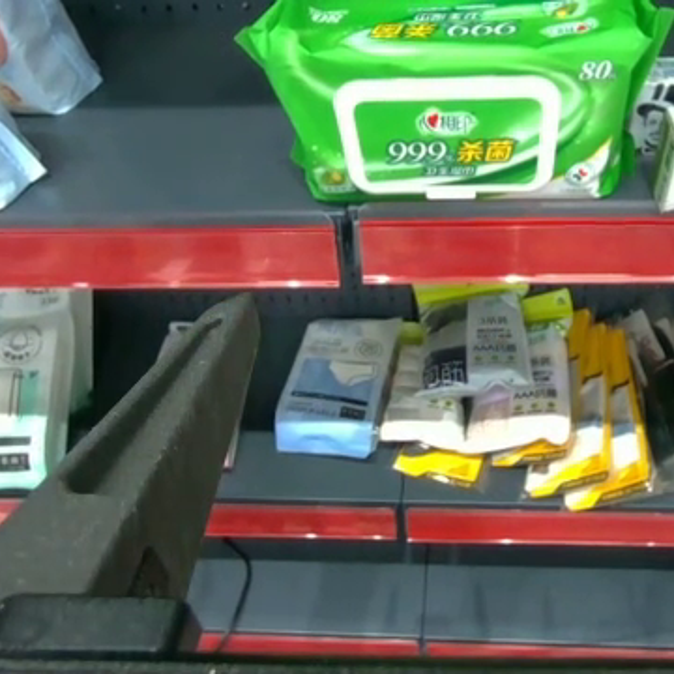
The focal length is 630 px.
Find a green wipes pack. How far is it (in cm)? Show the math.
Position in the image: (455, 100)
Endpoints: (281, 101), (630, 101)
Span in the image = 630 - 281 = 349 px
Real span: about 18.3 cm
Depth = focal length * real span / span in the image = 630 * 18.3 / 349 = 33.0 cm
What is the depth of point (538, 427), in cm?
68.7
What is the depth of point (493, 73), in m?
0.311
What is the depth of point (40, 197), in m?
0.429
